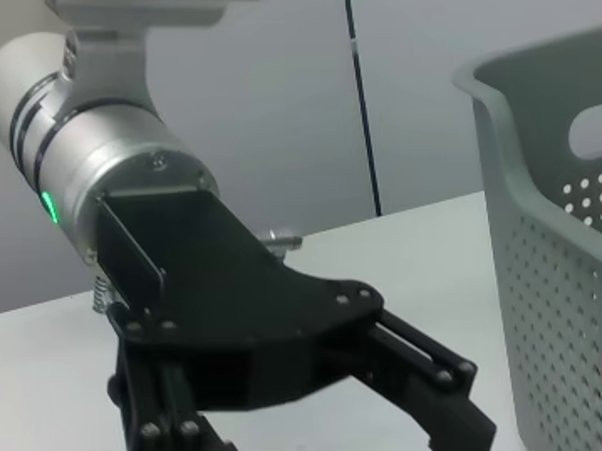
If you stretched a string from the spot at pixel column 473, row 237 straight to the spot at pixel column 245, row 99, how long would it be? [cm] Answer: 25.6
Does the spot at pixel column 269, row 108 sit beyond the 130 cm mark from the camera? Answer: nope
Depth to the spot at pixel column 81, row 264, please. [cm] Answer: 90.9
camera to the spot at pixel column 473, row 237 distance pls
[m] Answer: 0.774
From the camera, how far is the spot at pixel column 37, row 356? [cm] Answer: 71.2
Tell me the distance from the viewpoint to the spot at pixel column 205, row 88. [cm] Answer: 89.7
